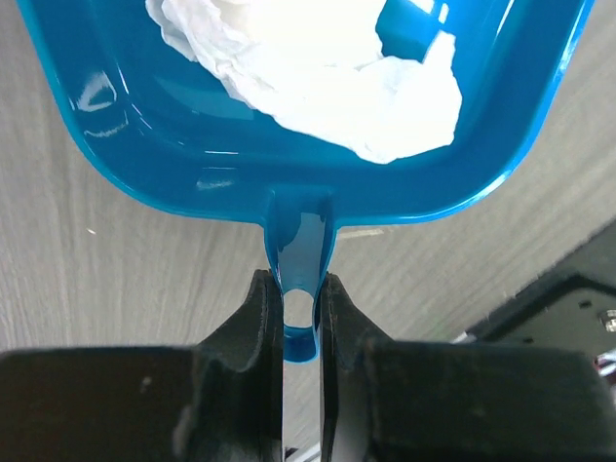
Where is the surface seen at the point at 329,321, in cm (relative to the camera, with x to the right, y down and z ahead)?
(0.5, 2.2, 9.4)

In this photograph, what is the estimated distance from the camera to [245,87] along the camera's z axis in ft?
0.337

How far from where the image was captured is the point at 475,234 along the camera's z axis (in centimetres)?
17.6

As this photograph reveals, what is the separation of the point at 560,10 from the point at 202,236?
15.3 cm

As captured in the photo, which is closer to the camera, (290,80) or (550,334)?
(290,80)

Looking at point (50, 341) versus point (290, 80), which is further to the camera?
point (50, 341)

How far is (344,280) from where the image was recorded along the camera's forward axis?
202 mm

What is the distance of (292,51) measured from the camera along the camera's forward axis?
0.098 metres

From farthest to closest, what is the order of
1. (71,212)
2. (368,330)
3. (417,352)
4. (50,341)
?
(50,341)
(71,212)
(368,330)
(417,352)

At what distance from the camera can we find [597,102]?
129 mm

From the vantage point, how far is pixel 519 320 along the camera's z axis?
0.221m

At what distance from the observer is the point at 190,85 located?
0.112 m

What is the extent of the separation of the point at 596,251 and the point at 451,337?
95 millimetres

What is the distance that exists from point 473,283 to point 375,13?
5.97 inches

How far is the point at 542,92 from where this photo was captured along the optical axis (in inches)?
3.44

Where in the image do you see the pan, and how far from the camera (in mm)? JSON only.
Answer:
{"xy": [174, 141], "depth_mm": 118}

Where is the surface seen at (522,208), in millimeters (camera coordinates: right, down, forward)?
(93, -10, 163)

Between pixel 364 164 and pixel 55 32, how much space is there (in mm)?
84

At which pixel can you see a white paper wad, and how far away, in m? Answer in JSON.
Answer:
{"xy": [329, 85], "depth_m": 0.103}
